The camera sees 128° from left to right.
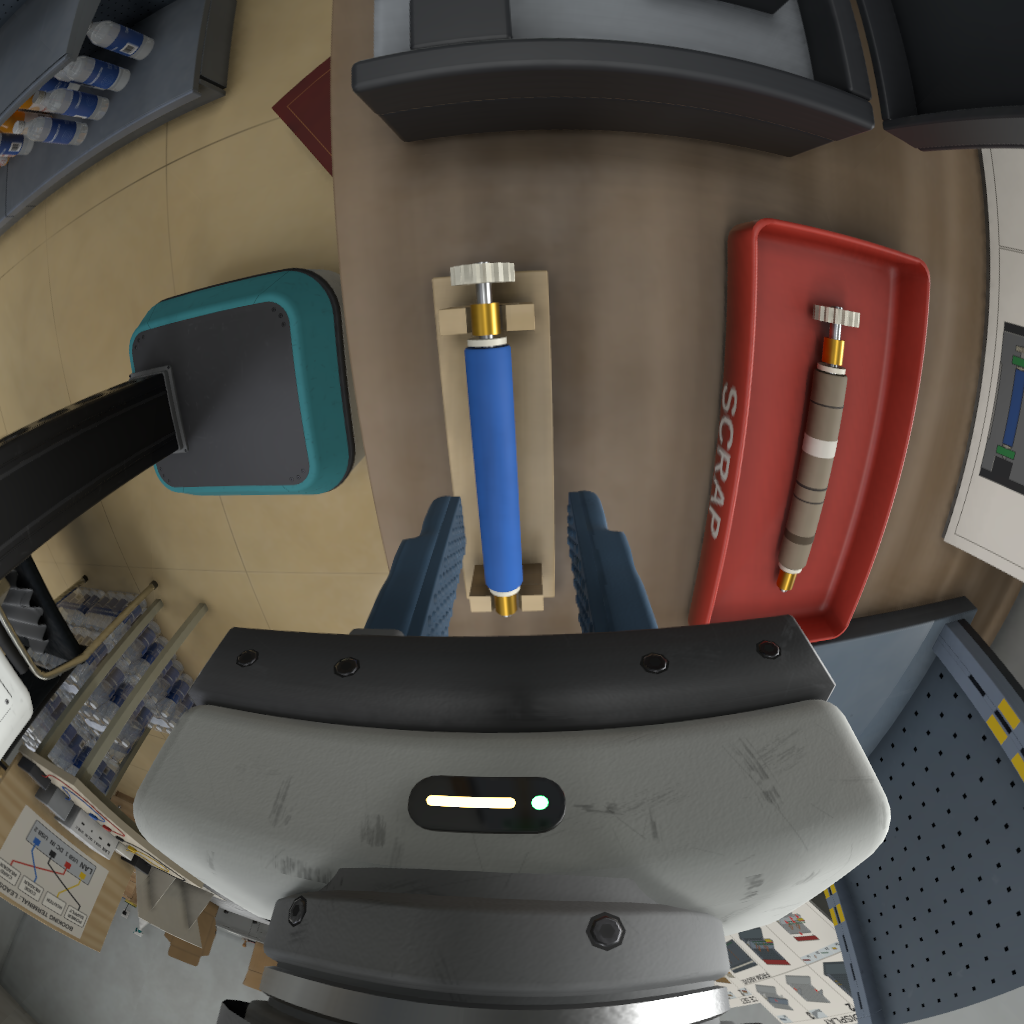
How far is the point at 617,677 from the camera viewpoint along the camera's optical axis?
66 millimetres

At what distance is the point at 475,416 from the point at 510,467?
2.6 cm

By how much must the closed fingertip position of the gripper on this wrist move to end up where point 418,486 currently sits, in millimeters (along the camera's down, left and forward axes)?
(-15, 49, 68)

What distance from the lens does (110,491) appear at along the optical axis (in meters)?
0.56

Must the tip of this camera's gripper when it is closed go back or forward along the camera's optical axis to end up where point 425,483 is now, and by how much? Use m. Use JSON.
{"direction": "forward", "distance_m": 0.067}

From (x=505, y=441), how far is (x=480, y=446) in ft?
0.03

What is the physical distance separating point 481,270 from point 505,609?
6.01 inches

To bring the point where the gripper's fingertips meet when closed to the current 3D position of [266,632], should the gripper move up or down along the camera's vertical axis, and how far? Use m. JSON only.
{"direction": "down", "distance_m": 0.021}

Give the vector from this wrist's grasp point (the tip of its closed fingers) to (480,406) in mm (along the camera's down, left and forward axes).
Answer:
(-43, 13, 9)

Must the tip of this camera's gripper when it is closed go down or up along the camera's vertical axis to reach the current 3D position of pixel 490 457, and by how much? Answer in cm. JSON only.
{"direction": "up", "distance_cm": 2.4}

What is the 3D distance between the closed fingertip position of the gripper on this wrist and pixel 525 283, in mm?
101

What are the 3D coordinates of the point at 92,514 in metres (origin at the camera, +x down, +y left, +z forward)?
(0.009, 1.516, 1.174)

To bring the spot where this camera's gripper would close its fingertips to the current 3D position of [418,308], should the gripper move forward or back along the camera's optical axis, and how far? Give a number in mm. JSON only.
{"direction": "forward", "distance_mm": 27}

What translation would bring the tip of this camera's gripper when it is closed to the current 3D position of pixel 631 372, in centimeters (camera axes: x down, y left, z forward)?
(-6.7, -5.4, 3.8)

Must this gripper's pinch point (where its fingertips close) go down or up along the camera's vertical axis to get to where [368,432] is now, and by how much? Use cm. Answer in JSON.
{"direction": "up", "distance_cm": 4.2}

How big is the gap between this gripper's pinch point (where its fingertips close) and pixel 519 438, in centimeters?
6.1

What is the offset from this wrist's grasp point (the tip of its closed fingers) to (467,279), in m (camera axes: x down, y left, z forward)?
(-0.085, 0.017, -0.015)

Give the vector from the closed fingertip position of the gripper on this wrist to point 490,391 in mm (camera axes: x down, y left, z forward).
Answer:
(-48, 9, 5)

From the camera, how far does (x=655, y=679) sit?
65mm

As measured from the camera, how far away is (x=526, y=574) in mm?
235
